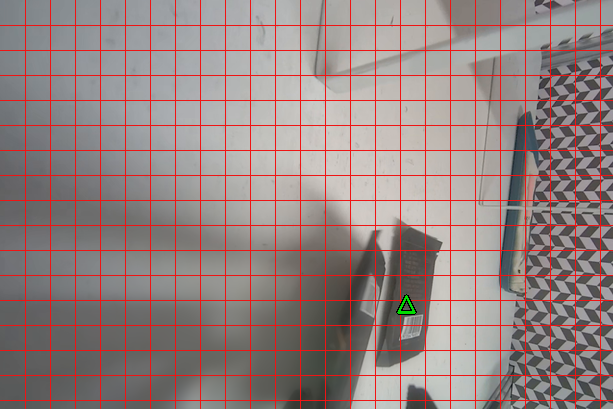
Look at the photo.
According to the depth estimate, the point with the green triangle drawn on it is 21.2 cm from the camera.
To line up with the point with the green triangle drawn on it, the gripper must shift right.
